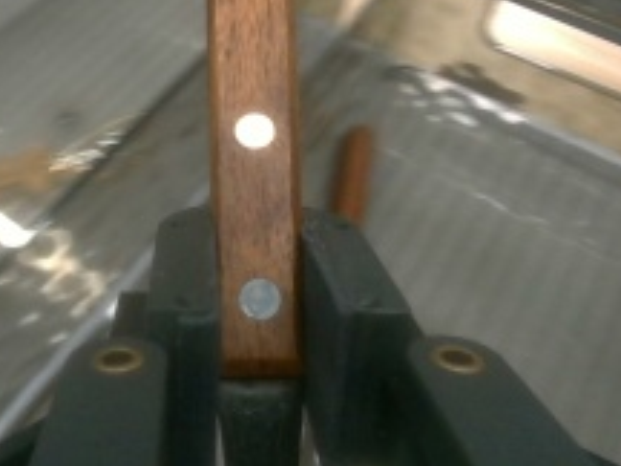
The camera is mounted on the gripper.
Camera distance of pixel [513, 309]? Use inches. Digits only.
10.4
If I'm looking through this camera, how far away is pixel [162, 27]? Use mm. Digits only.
318
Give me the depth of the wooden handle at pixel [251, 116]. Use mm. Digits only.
89
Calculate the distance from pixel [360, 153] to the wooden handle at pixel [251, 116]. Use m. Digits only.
0.184
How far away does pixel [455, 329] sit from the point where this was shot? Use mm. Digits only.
257
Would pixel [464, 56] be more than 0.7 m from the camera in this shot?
nope
